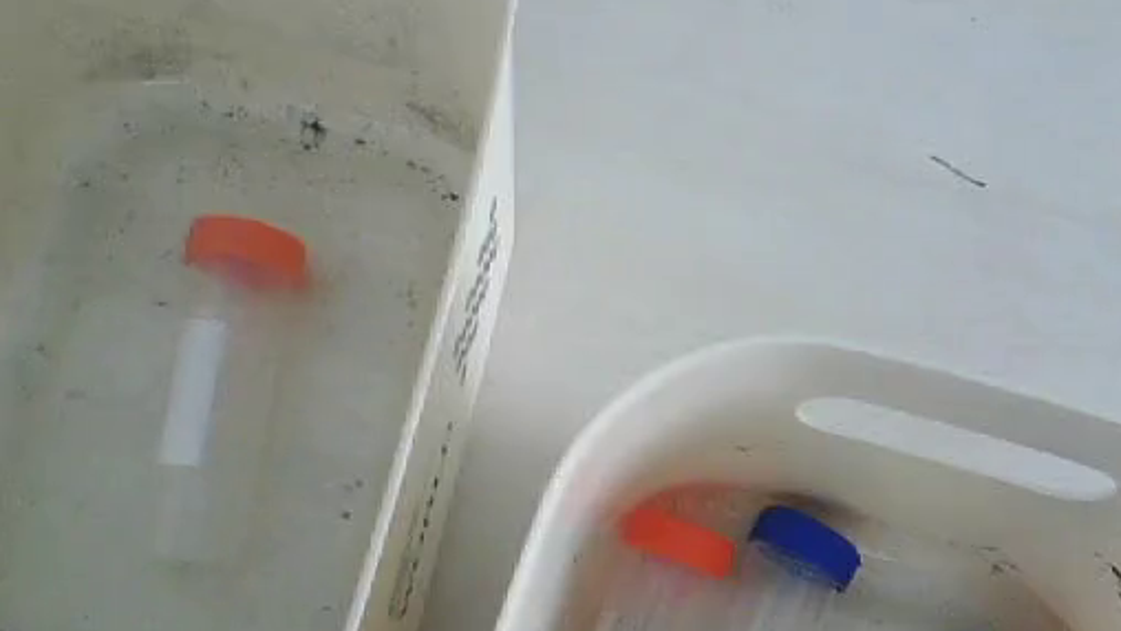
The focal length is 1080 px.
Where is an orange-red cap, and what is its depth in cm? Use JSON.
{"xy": [248, 250], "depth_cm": 36.1}
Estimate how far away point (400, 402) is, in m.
0.35
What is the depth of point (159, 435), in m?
0.34
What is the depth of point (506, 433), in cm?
35.8
